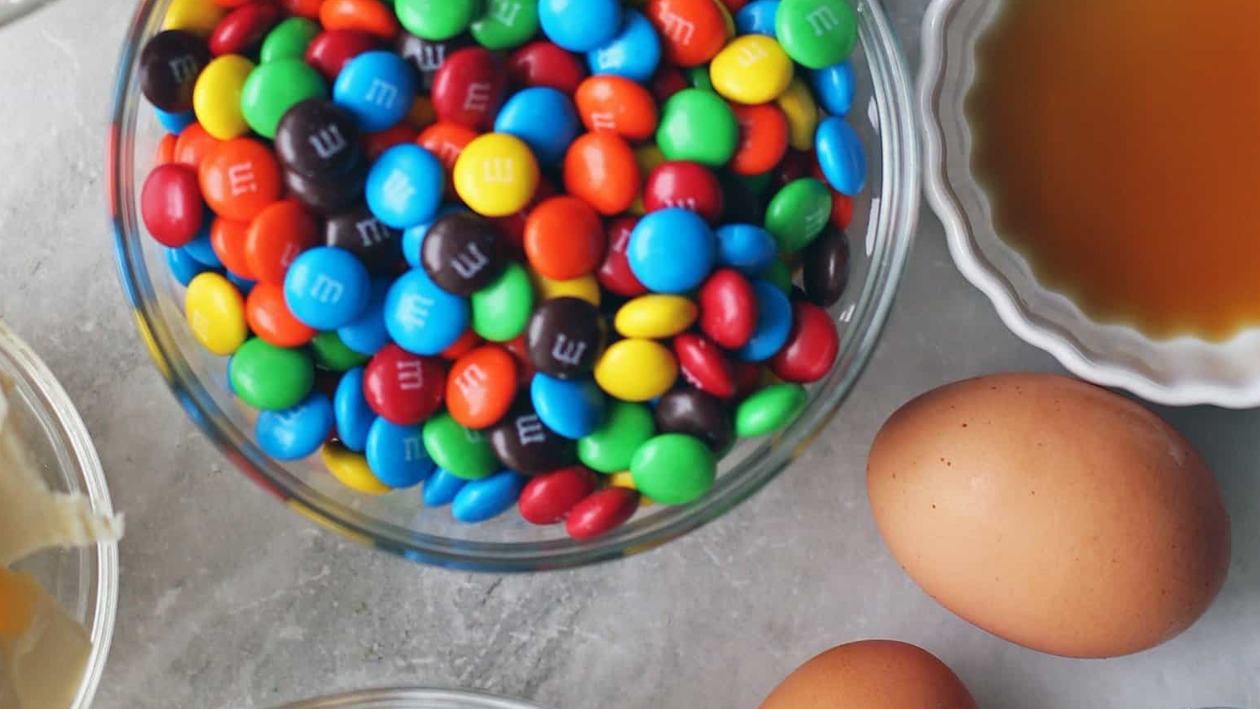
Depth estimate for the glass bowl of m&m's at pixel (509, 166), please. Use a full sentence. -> The z-distance from the camera to the glass bowl of m&m's at pixel (509, 166) is 33.8 cm.
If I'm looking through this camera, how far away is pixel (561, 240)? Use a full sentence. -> The distance from the camera to pixel (561, 240) is 34.0 cm.
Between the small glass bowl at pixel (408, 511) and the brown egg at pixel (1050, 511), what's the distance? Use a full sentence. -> The actual distance between the small glass bowl at pixel (408, 511) and the brown egg at pixel (1050, 511) is close to 9.7 cm.
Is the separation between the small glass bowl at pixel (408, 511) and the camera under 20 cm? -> no
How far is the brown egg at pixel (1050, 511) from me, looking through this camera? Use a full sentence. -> In camera coordinates, the brown egg at pixel (1050, 511) has a depth of 35.9 cm.
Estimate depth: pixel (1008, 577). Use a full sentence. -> Pixel (1008, 577) lies at roughly 36.4 cm from the camera.
